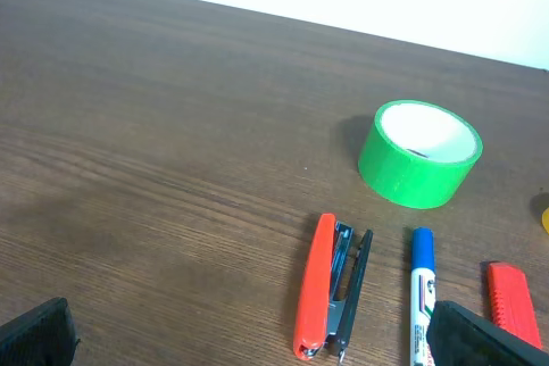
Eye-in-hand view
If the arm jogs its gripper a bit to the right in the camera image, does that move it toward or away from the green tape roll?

toward

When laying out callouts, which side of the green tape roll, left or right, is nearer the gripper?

left

